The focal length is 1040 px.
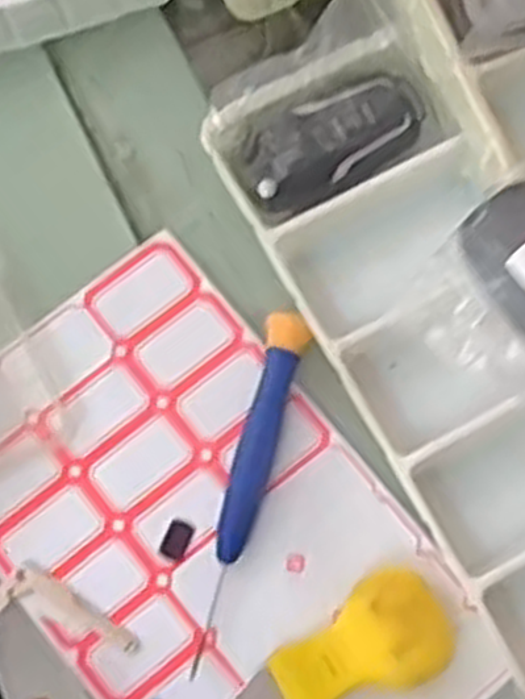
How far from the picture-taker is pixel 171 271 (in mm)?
383

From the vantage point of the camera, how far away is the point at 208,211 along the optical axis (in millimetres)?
392

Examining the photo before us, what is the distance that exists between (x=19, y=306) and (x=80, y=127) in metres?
0.074

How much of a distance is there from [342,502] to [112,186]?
0.146 meters

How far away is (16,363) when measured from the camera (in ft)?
1.222

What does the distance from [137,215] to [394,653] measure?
0.184m

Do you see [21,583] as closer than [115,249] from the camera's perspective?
Yes

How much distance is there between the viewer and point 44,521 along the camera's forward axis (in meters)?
0.360

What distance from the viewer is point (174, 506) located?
359 millimetres

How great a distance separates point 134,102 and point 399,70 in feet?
0.330

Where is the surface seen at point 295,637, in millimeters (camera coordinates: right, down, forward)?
(11, 97, 343)

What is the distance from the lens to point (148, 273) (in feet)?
1.258

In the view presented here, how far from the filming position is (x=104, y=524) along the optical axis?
1.175 ft

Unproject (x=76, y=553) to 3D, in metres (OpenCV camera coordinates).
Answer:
(-0.063, 0.070, 0.356)

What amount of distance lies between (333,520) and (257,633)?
0.046m

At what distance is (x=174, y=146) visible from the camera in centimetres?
39.9

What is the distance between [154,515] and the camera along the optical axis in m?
0.358

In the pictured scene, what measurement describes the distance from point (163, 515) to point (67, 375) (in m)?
0.060

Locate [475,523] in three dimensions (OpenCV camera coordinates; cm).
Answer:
(7.3, 6.0, 35.0)
